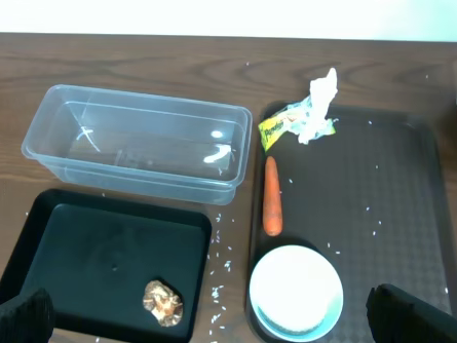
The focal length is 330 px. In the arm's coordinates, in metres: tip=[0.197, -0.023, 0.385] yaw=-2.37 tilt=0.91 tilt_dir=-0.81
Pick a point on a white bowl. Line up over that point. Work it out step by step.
White bowl: pixel (295, 289)
Going straight down, the gripper lands at: (206, 338)
Gap right in the picture ≈ 0.121 m
Gap up in the picture ≈ 0.062 m
Picture right, in the arm's axes = (cos(yaw), sin(yaw)) = (cos(-2.37), sin(-2.37)) = (-0.717, -0.697)
Picture up, in the arm's axes = (-sin(yaw), cos(yaw)) = (0.697, -0.717)
Move = gap right × picture right + gap up × picture up = 0.121 × (-0.717, -0.697) + 0.062 × (0.697, -0.717) = (-0.044, -0.129) m
Goal = tip + move = (0.197, -0.023) + (-0.044, -0.129) = (0.153, -0.152) m
Distance to move = √((-0.044)² + (-0.129)²) = 0.136 m
Already lined up (within 0.02 m)? 0.136 ≥ 0.02, so no
